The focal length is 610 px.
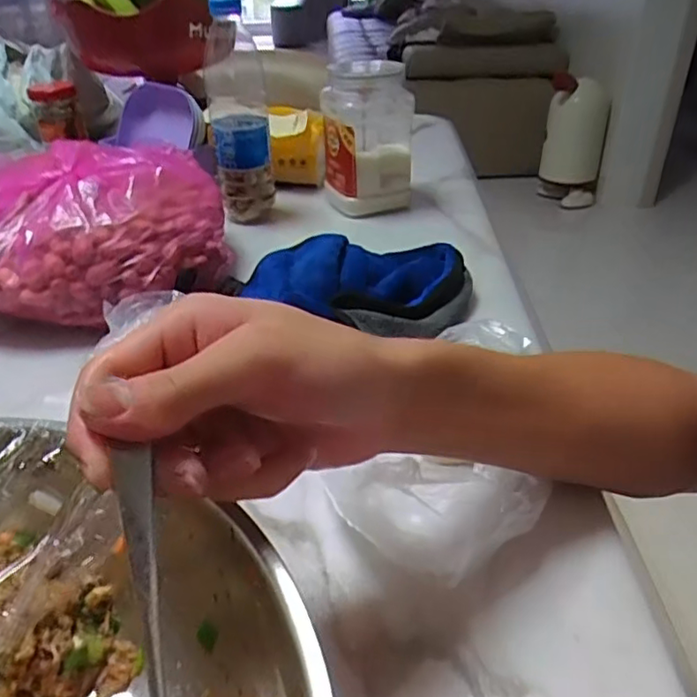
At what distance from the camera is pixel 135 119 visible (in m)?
0.77

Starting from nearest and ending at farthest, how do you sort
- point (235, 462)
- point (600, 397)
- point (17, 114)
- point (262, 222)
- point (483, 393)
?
point (235, 462), point (483, 393), point (600, 397), point (262, 222), point (17, 114)

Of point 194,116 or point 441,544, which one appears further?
point 194,116

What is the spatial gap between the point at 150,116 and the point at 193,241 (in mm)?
329

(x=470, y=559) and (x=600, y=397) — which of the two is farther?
(x=600, y=397)

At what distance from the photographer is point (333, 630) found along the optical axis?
29.2 cm

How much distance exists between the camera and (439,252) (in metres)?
0.58

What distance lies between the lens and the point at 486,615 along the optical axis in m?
0.29

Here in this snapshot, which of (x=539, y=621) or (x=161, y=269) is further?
(x=161, y=269)

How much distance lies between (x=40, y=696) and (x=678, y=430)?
34.3 cm

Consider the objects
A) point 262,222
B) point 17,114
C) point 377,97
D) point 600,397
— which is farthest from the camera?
point 17,114

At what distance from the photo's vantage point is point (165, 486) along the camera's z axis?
20.8cm

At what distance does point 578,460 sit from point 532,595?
7.4cm

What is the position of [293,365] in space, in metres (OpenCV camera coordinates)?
(-0.020, 0.006, 0.217)

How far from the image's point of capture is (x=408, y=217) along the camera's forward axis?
714 millimetres

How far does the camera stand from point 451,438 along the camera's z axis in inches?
11.48

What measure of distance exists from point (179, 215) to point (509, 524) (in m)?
0.38

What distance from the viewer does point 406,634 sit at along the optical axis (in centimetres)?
28.8

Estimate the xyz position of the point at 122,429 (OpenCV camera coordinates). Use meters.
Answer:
(-0.073, 0.026, 0.197)

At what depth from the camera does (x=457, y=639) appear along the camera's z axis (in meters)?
0.28

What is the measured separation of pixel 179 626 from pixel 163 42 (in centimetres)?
67.4

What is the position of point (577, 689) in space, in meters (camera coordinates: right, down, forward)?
(0.100, 0.149, 0.266)

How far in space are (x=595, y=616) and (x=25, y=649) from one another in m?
0.26
